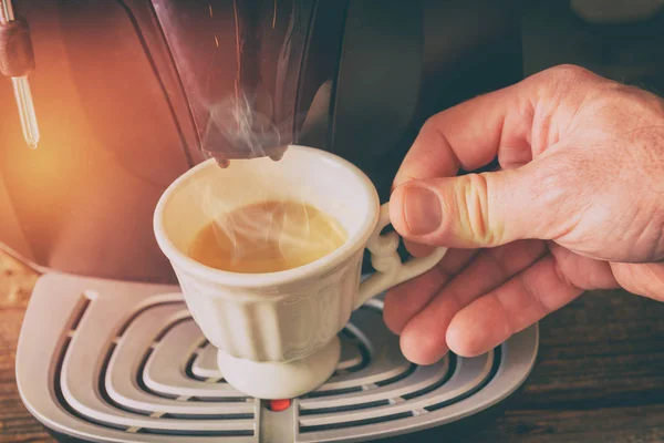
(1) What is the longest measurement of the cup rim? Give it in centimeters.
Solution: 6.2 centimeters
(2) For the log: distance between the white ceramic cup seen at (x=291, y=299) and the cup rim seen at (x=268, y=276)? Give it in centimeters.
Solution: 1.4 centimeters
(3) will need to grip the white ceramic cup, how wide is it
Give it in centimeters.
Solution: 7.8 centimeters
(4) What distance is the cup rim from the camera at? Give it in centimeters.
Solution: 28.2 centimeters
